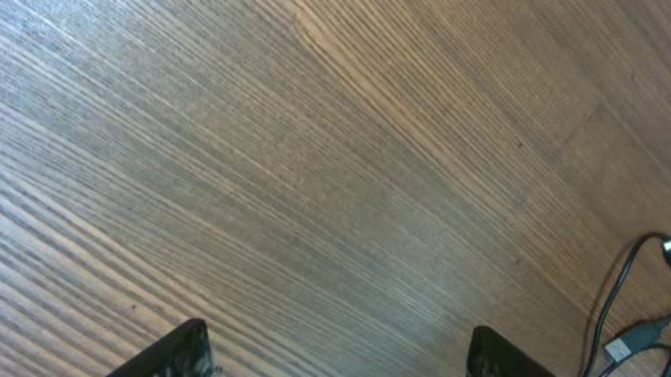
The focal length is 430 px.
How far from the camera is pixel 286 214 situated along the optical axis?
0.689ft

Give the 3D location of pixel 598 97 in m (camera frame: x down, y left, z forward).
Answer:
(-0.055, -0.158, 0.253)

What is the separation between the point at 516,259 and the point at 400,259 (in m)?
0.078

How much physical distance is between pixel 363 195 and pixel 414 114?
49mm

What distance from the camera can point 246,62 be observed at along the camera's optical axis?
0.193m

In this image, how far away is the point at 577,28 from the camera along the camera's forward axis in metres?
0.240

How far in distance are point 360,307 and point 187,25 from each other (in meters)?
0.160

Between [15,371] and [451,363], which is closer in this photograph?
[15,371]

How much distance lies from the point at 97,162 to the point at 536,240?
0.239 metres

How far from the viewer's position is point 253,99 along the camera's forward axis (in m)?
0.196

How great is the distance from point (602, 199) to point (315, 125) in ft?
0.634

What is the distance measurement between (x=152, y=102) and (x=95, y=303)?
9.3cm

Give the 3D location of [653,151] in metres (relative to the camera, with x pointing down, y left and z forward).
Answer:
(-0.024, -0.207, 0.273)

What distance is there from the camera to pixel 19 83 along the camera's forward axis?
0.556 ft

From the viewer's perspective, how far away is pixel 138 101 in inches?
7.19

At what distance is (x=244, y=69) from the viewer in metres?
0.193

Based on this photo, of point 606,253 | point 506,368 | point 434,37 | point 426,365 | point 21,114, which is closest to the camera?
point 506,368

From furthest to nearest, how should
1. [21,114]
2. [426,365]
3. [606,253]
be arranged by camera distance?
1. [606,253]
2. [426,365]
3. [21,114]

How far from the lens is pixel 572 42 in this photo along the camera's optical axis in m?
0.240

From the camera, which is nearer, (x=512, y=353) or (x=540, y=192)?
(x=512, y=353)

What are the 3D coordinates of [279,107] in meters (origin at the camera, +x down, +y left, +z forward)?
(-0.037, 0.026, 0.200)

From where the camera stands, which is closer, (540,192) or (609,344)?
(540,192)

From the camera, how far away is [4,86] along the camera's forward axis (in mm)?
168
